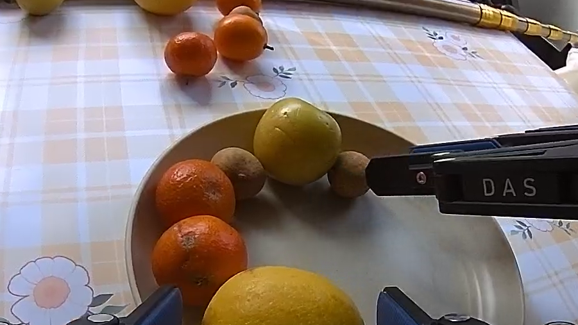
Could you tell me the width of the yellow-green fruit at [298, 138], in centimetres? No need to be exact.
about 4 cm
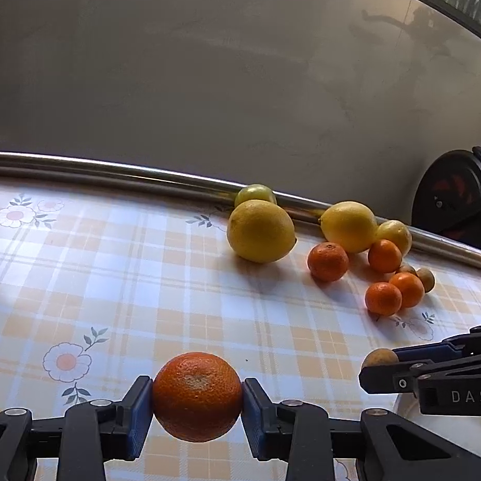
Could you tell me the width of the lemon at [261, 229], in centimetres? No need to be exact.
about 6 cm
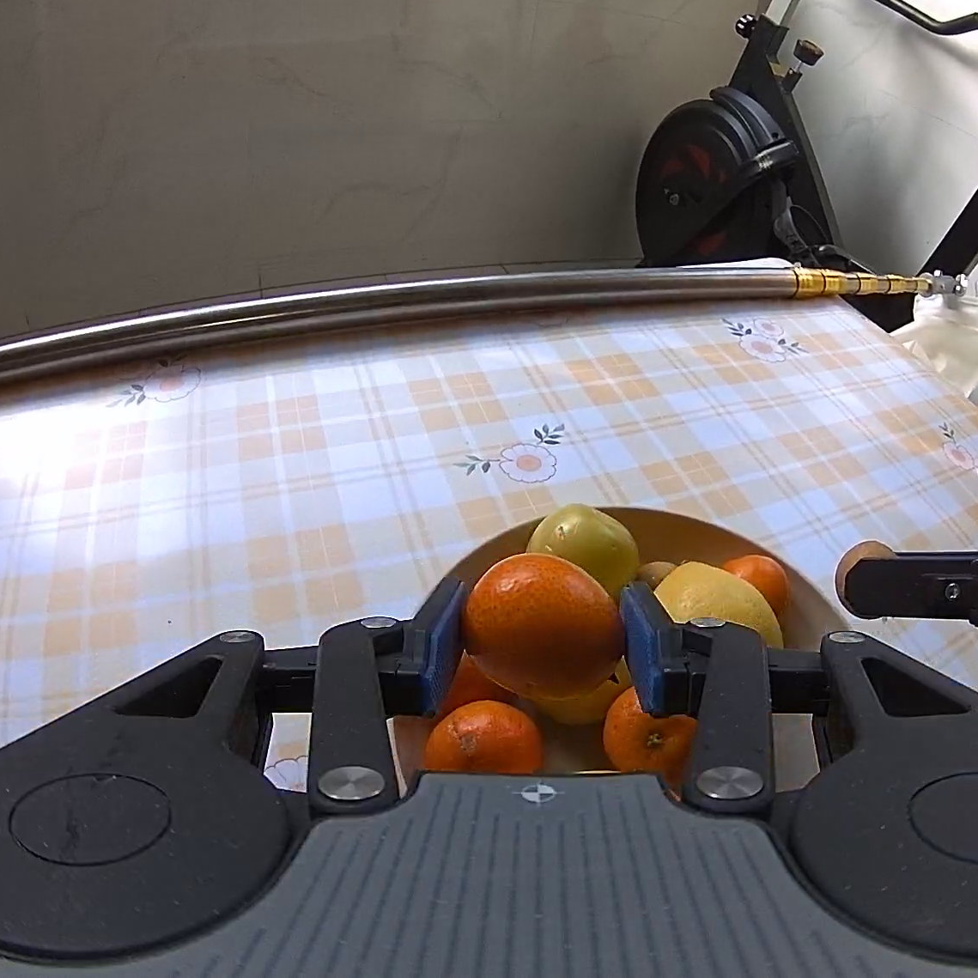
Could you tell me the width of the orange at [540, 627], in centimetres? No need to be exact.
about 3 cm
